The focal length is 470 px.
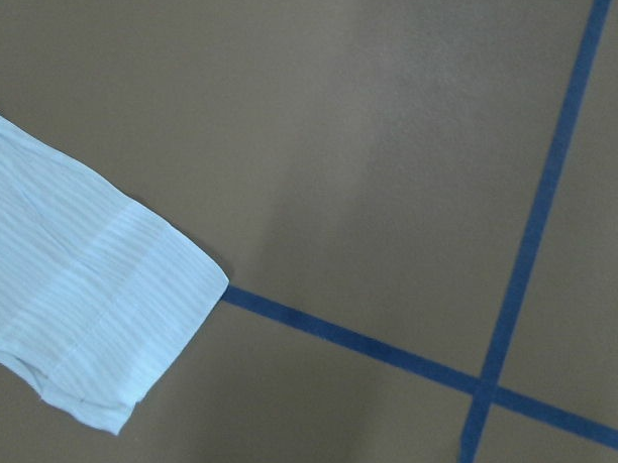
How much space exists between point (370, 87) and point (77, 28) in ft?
0.634

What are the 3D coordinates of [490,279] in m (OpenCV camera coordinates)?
(0.102, 0.027, 0.262)

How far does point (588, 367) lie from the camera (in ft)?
0.826

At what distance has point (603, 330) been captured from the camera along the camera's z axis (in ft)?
0.833

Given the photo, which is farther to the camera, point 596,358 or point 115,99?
point 115,99

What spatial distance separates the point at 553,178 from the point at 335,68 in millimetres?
143

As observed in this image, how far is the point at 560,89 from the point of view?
273 millimetres

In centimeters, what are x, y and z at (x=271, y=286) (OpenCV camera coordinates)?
(-2.2, 3.2, 27.1)

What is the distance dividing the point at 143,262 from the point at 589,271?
0.832 ft

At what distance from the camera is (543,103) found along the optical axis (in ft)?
0.895

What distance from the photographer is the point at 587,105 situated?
10.64 inches

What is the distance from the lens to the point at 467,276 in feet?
0.863

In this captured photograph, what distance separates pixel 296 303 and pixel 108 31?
8.32 inches

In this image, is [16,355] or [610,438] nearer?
[610,438]

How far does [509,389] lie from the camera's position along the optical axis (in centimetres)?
25.3

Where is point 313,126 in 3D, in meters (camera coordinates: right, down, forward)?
(0.003, -0.063, 0.281)

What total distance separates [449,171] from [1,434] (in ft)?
0.991

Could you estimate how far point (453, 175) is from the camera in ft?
0.890

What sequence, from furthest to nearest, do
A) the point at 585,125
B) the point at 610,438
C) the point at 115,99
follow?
the point at 115,99 > the point at 585,125 > the point at 610,438

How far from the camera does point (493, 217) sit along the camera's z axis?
0.266 meters

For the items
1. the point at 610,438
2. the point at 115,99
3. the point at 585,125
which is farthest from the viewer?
the point at 115,99

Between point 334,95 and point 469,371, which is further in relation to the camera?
point 334,95

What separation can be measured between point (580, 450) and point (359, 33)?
0.267 meters
